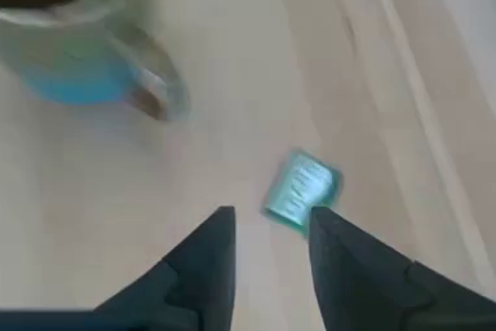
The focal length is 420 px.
If the image were flipped left-to-right, on which side of the mug at 78,45 would the green packet at 308,184 be, left or right?

left

Which way would a fan aimed from the mug at 78,45 at the green packet at 308,184 push the air, left or right as seen by the camera?

right

Which has less clearance from the photo's bottom edge, the mug at 78,45 or the green packet at 308,184?

the green packet

